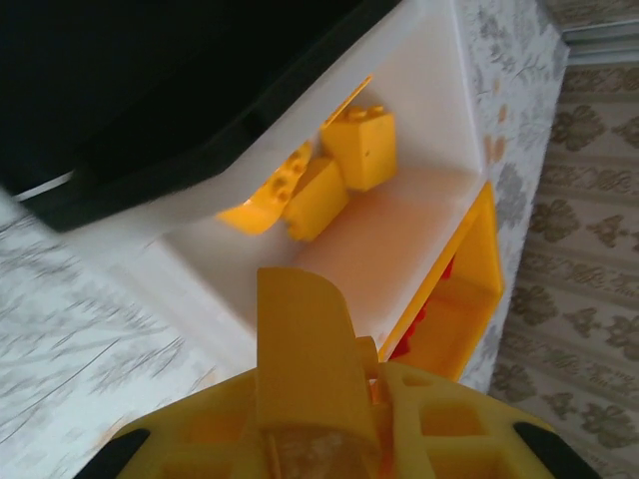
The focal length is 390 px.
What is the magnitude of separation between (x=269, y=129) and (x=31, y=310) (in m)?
0.12

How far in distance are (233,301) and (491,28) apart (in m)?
0.34

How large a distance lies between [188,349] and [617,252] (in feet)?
1.98

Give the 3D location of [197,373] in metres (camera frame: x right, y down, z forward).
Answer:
(-0.068, 0.073, 0.211)

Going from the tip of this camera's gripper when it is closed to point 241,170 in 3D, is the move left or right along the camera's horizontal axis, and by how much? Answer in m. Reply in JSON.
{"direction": "left", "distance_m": 0.025}

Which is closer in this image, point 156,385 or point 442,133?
point 156,385

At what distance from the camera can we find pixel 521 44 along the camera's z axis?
16.42 inches

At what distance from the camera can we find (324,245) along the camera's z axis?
9.30 inches

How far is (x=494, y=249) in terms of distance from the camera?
0.27 meters

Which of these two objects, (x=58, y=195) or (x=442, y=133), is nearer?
(x=58, y=195)

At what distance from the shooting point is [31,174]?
0.11 metres

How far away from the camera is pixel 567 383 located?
1.954 ft

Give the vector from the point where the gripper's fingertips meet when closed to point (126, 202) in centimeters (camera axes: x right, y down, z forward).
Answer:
(-5.9, -4.5, 1.8)

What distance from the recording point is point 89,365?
6.63 inches

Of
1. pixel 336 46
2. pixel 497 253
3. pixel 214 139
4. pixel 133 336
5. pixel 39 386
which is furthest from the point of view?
pixel 497 253

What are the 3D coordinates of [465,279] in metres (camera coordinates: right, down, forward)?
(0.113, 0.032, 0.308)

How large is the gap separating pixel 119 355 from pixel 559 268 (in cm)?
62.5

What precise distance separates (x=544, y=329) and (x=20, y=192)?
2.261 ft

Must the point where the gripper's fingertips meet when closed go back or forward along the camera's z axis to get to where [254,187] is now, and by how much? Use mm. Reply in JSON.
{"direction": "forward", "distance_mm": 20}

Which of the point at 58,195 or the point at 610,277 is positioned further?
the point at 610,277

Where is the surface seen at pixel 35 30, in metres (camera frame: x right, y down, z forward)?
(-0.096, -0.070, 0.129)

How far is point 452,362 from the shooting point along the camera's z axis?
282 mm

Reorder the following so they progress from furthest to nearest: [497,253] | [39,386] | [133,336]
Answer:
[497,253]
[133,336]
[39,386]

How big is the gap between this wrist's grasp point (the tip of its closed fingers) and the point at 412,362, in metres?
0.22

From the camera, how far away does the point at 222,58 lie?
150 millimetres

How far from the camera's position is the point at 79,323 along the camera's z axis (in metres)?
0.16

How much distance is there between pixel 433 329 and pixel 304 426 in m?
0.26
